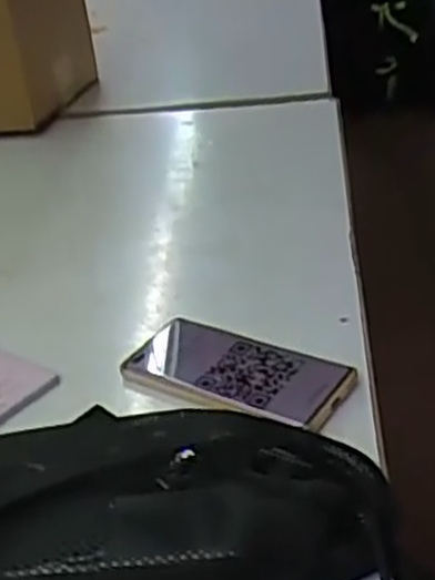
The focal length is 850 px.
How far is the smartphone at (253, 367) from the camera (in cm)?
63.3
